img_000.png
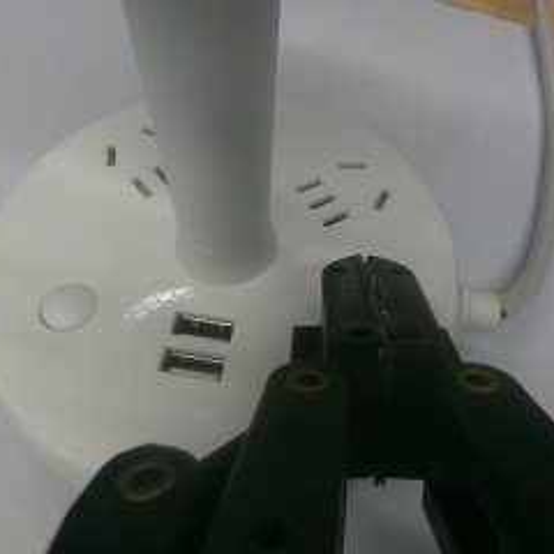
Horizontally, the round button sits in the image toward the left.
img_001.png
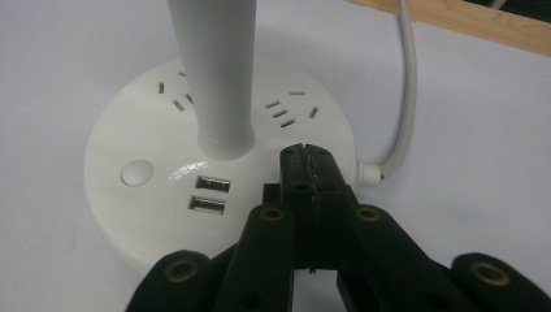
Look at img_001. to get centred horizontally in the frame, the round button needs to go right.
